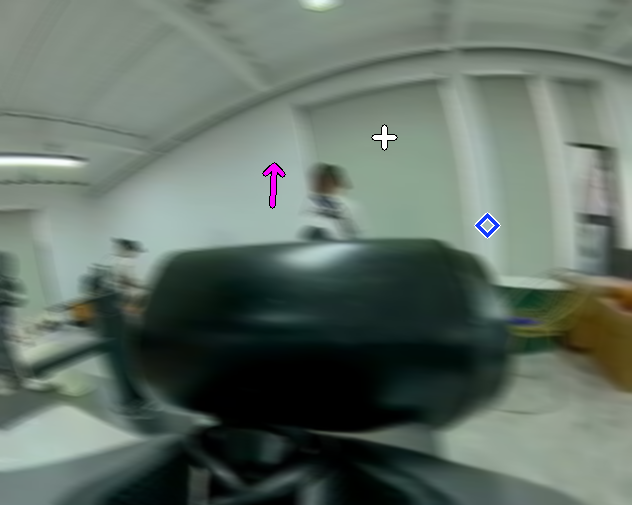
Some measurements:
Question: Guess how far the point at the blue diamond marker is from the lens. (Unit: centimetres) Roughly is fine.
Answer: 224 centimetres

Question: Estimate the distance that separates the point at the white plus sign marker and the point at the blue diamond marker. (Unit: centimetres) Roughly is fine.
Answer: 126 centimetres

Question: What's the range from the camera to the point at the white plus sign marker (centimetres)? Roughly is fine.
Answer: 252 centimetres

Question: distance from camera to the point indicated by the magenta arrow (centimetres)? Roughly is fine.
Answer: 275 centimetres

